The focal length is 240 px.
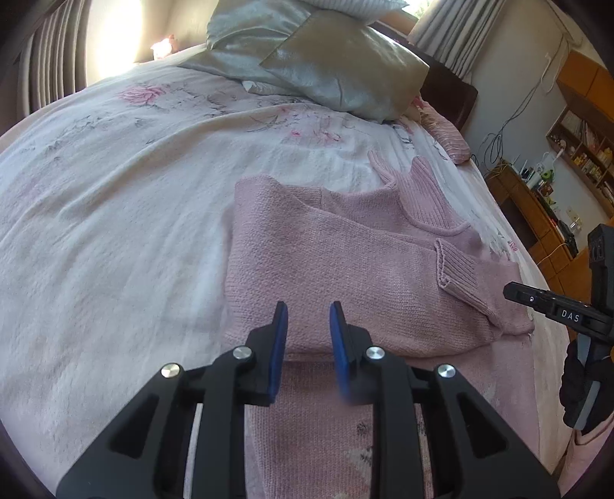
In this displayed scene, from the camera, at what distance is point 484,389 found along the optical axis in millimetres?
172

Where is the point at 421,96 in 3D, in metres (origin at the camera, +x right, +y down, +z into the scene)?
(0.766, -1.052, 1.191)

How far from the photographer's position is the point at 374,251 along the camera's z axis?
0.722ft

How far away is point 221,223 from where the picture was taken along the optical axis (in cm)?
19.6

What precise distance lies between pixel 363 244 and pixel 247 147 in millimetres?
186

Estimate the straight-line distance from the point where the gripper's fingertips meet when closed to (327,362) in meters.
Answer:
0.045

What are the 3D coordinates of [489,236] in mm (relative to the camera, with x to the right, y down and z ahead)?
(384, -33, 391)

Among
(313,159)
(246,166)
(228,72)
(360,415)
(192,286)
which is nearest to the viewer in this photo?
(360,415)

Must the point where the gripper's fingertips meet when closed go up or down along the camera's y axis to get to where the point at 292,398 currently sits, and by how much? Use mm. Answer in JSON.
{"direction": "down", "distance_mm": 55}

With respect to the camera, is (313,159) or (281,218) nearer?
(281,218)

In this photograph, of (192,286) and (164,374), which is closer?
(164,374)

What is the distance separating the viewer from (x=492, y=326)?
0.698ft

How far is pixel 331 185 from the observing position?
0.285 m

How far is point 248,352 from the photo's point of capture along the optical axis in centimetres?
7.7

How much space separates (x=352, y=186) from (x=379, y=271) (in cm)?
14.0

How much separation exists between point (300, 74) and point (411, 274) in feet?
1.747

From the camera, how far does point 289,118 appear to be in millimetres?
370

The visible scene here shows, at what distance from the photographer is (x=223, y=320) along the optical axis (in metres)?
0.150

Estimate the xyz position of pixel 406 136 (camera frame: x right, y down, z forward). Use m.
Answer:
(0.277, -0.326, 0.563)

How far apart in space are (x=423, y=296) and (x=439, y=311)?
0.074ft

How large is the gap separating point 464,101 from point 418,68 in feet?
3.600

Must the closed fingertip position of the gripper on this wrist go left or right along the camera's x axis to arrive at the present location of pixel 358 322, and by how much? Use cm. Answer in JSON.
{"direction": "right", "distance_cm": 3.9}

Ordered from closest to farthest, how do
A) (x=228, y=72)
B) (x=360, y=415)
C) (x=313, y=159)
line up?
(x=360, y=415)
(x=313, y=159)
(x=228, y=72)

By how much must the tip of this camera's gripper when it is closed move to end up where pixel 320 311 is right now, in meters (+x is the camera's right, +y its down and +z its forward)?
(0.009, 0.006, 0.029)

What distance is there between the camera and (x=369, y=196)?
25.7cm

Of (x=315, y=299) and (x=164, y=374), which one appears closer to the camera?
(x=164, y=374)

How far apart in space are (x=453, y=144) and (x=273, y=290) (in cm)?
102.0
